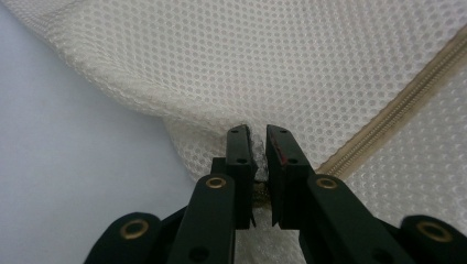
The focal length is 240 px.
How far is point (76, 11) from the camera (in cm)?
16.8
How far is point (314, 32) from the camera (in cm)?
18.3
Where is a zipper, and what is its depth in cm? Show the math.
Pixel: (397, 112)
Edge pixels: (393, 100), (410, 118)
Size in the image = √((410 - 393)² + (118 - 100)²) = 25 px
Actual size ≈ 1.7 cm
Depth = focal length · actual size / size in the image = 240 · 1.7 / 25 = 16.3 cm
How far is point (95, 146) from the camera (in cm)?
15.8
